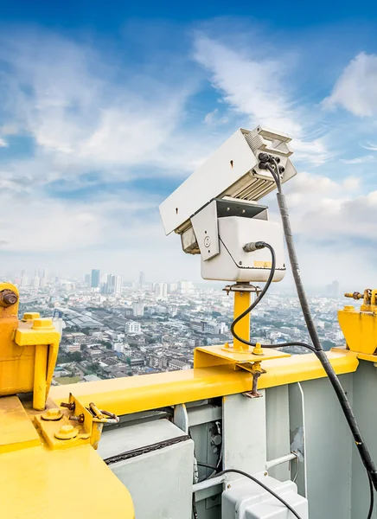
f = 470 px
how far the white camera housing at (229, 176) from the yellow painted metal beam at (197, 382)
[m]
0.58
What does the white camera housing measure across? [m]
0.16
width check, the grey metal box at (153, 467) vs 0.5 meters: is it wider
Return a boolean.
false
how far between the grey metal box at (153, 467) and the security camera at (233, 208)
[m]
0.74
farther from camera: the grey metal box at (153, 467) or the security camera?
security camera
